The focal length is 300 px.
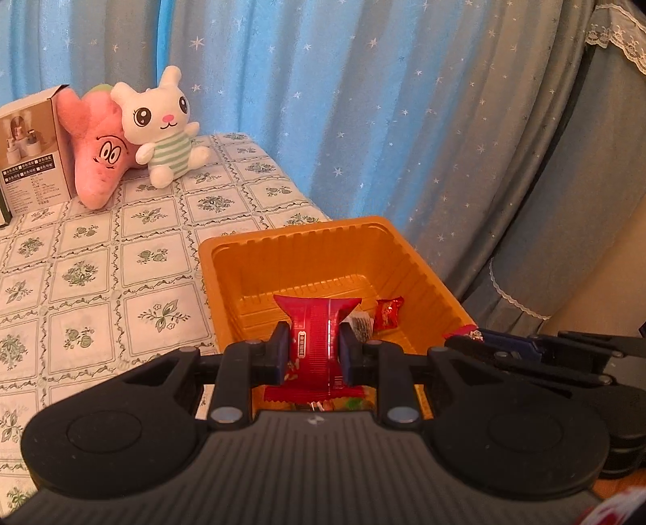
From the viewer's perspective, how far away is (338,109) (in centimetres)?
72.3

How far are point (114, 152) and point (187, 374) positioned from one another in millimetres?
469

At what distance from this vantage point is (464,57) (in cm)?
65.4

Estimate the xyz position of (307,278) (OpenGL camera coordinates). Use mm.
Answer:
(-9, -26, -338)

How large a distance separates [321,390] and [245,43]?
66.4 cm

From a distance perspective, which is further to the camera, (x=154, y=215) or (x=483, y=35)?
(x=483, y=35)

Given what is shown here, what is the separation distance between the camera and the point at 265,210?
43.0 cm

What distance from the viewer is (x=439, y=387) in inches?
3.05

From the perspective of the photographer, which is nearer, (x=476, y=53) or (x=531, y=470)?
(x=531, y=470)

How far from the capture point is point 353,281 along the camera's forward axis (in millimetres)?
358

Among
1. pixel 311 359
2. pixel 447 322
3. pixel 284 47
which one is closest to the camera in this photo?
pixel 311 359

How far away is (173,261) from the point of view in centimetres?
33.0

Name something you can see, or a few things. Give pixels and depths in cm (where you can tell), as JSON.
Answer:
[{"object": "pink plush star", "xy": [99, 149], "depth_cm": 36.8}, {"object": "red wrapped candy", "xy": [388, 313], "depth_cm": 30.2}, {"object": "cardboard box", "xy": [30, 153]}, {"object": "red snack packet", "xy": [315, 323], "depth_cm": 13.7}, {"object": "orange plastic tray", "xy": [282, 242], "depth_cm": 30.4}, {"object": "white plush rabbit", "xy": [161, 125], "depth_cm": 38.4}]

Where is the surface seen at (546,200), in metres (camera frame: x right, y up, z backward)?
(0.785, 0.186, -0.793)

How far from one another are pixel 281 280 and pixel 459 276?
1.152m

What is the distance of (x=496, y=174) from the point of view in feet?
2.848

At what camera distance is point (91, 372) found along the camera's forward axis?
21.1cm

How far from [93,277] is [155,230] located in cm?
10.7
